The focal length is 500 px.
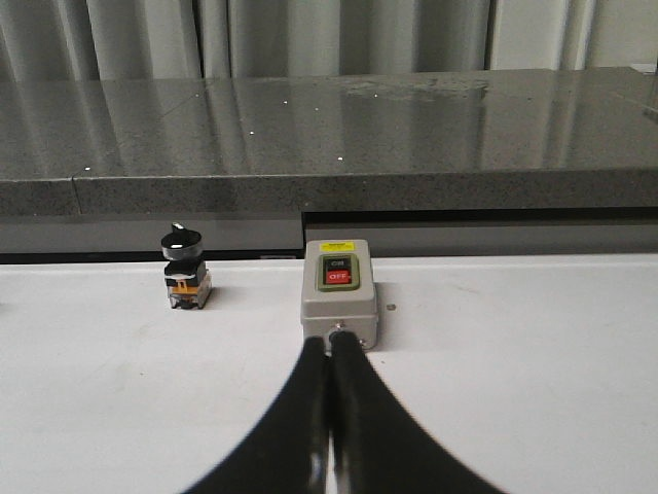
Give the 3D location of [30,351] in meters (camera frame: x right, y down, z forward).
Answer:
(-0.236, 0.093, 0.408)

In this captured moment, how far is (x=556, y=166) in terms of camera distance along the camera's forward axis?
48.7cm

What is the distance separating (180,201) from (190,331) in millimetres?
141

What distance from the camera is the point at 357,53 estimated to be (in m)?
1.076

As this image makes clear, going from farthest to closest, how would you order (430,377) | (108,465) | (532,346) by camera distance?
(532,346) > (430,377) > (108,465)

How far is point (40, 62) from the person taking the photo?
1076 mm

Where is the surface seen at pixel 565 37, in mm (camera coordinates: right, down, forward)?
(475, -390, 1009)

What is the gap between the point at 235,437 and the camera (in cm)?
32.6

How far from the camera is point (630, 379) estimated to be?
36.1cm

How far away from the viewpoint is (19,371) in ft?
1.272

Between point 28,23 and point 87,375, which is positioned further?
point 28,23

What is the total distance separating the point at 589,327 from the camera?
16.34 inches

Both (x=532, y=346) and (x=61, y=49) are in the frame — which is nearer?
(x=532, y=346)

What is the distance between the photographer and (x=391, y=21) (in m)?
1.048

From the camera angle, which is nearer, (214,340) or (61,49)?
(214,340)

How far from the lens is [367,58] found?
43.21 inches

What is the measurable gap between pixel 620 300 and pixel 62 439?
453 mm

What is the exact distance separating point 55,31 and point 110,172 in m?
0.730

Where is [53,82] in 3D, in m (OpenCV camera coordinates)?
(-0.543, -0.304, 1.022)

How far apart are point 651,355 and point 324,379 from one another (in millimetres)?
387

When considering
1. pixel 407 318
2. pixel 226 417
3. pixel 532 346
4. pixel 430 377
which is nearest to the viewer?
pixel 226 417

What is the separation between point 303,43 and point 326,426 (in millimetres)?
1075

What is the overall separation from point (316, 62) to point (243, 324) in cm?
77.3
